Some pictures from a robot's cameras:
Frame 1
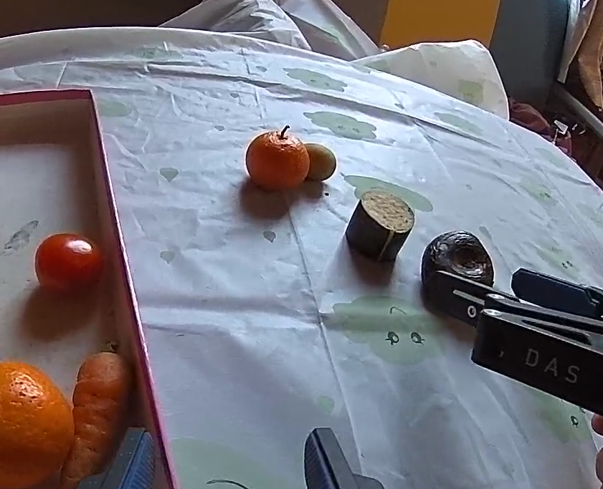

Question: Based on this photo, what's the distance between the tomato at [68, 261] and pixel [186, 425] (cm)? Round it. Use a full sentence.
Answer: The real-world distance between the tomato at [68, 261] and pixel [186, 425] is approximately 8 cm.

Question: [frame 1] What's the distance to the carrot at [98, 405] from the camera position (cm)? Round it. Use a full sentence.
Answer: The camera depth at the carrot at [98, 405] is 12 cm.

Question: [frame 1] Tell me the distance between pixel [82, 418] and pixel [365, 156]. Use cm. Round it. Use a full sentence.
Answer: The 3D distance between pixel [82, 418] and pixel [365, 156] comes to 29 cm.

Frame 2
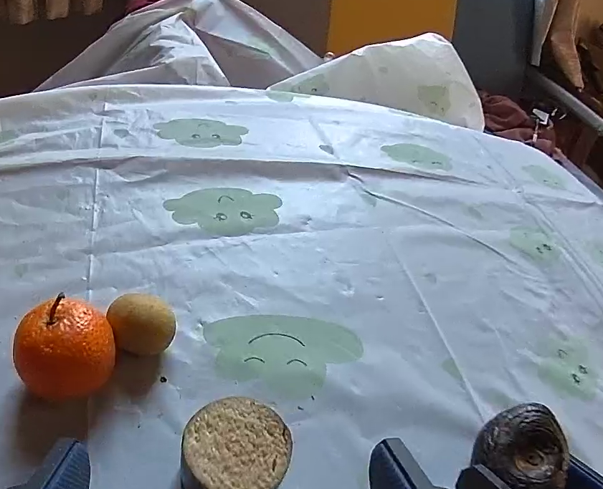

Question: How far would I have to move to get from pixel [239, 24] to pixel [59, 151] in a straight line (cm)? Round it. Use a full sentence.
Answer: A straight line from pixel [239, 24] to pixel [59, 151] would be 48 cm long.

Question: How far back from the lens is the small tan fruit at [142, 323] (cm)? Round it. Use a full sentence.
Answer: From the viewpoint of this photo, the small tan fruit at [142, 323] is 15 cm away.

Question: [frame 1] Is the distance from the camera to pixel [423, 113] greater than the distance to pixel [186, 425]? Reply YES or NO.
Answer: YES

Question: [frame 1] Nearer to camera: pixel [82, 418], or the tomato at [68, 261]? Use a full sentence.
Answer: Of pixel [82, 418] and the tomato at [68, 261], the camera is closer to pixel [82, 418].

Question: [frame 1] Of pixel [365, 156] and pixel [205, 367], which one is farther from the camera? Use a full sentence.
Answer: Given pixel [205, 367] and pixel [365, 156], the farther one from the lens is pixel [365, 156].

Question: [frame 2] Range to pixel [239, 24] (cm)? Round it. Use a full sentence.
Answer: Pixel [239, 24] appears at a camera distance of 63 cm.

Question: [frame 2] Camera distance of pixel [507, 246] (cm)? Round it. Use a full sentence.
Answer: The picture puts pixel [507, 246] at a depth of 30 cm.

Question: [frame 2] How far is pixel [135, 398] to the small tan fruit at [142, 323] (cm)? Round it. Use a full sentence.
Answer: Going straight from pixel [135, 398] to the small tan fruit at [142, 323] covers 3 cm.

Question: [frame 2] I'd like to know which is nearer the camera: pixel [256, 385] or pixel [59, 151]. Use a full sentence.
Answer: Of pixel [256, 385] and pixel [59, 151], nearest the camera position is pixel [256, 385].

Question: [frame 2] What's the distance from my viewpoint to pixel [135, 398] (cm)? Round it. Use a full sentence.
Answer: Relative to the camera, pixel [135, 398] sits at a depth of 15 cm.

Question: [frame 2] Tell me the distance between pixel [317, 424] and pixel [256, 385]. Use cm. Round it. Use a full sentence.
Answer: Pixel [317, 424] and pixel [256, 385] sit about 3 cm from each other.

